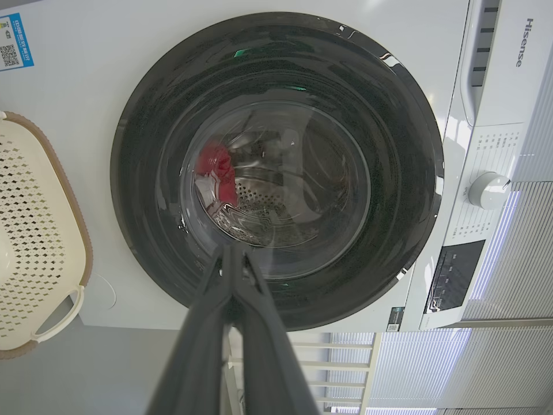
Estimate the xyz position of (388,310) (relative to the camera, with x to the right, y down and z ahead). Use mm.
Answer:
(198, 185, 534)

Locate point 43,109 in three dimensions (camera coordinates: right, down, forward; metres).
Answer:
(-0.337, -0.143, 0.359)

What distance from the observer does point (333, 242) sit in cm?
47.3

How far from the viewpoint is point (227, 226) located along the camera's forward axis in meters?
0.53

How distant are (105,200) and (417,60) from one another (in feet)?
1.57

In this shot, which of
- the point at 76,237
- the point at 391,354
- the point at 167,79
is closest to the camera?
the point at 167,79

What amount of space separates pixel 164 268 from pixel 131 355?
0.59m

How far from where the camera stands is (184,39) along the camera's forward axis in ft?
1.01

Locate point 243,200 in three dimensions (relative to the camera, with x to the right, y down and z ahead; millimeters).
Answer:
(-64, -14, 548)

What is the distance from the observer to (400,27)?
12.68 inches

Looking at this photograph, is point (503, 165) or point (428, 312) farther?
point (428, 312)

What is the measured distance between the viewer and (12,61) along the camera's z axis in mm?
330

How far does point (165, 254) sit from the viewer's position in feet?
1.39

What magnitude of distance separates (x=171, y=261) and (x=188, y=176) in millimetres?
138

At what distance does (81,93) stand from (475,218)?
1.980 feet

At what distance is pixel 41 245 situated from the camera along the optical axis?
1.376ft

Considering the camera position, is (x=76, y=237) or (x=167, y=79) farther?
(x=76, y=237)

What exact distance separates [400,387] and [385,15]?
194.8 centimetres

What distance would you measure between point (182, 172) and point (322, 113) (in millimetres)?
215

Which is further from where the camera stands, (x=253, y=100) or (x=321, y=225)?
(x=321, y=225)

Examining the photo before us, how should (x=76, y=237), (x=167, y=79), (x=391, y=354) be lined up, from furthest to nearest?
(x=391, y=354), (x=76, y=237), (x=167, y=79)

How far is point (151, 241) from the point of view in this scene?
0.41 m

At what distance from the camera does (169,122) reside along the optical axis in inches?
13.70
